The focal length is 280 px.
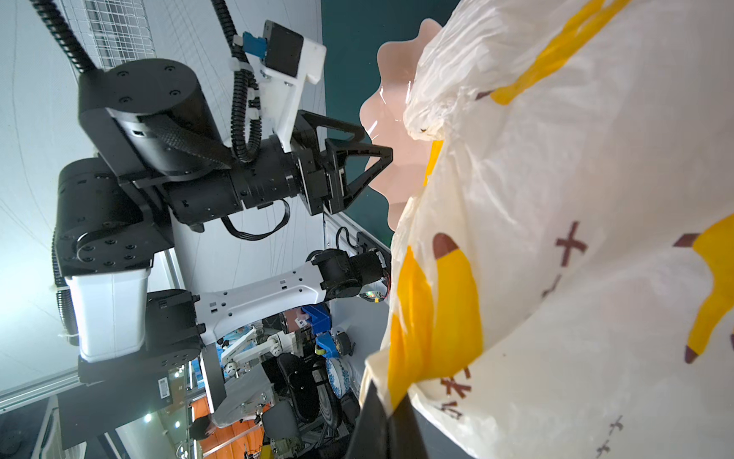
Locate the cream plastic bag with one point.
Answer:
(582,203)

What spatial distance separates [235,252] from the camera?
0.817m

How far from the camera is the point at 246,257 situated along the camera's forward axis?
841 mm

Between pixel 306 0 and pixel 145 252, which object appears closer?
pixel 145 252

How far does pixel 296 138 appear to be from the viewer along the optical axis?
27.7 cm

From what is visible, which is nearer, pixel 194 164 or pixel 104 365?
pixel 194 164

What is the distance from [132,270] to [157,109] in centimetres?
16.6

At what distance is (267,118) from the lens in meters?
0.261

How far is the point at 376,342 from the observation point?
2.452ft

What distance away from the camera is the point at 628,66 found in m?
0.066

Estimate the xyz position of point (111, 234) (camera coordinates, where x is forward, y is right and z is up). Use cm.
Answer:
(24.4, -20.5, -0.4)

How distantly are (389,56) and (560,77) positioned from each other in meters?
0.333

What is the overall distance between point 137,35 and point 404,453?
0.725m

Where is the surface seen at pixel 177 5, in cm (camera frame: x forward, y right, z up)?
(53.9, -34.2, 38.1)

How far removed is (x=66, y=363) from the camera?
0.694 metres

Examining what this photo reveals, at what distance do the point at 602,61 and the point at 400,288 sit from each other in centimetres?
7.8

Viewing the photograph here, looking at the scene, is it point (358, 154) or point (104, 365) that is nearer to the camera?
point (358, 154)

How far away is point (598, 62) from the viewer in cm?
6.8
